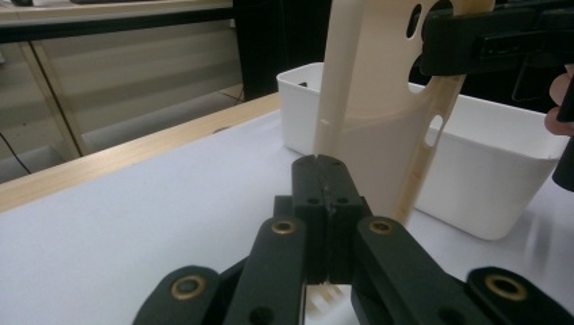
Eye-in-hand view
Prompt: What's the depth of the white bin at [474, 197] in this frame?
Response: 9.7 inches.

Prompt: Nearer to camera: the spot at [460, 214], or the case at [366, 102]?
Response: The nearer one is the case at [366, 102].

Prompt: farther from camera: the spot at [179, 83] than the spot at [538, 230]? (Y/N)
Response: Y

Prompt: I need to know: is the spot at [424, 287] nearer the camera than the spot at [43, 115] is? (Y/N)
Response: Y

